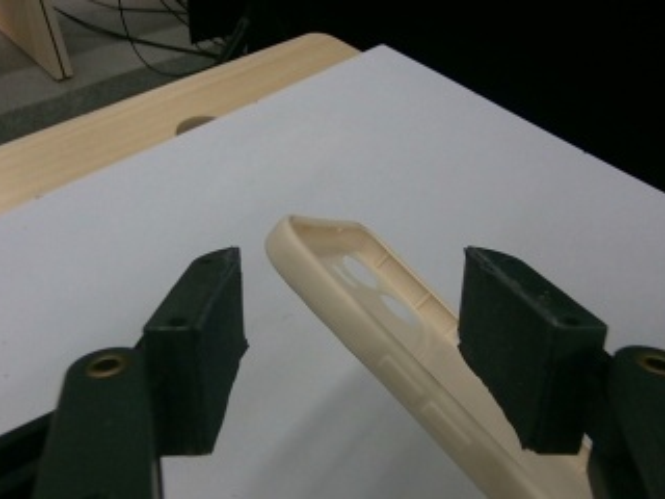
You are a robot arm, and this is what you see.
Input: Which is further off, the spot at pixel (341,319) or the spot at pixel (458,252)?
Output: The spot at pixel (458,252).
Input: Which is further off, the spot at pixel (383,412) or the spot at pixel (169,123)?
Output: The spot at pixel (169,123).
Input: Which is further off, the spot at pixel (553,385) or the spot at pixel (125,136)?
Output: The spot at pixel (125,136).
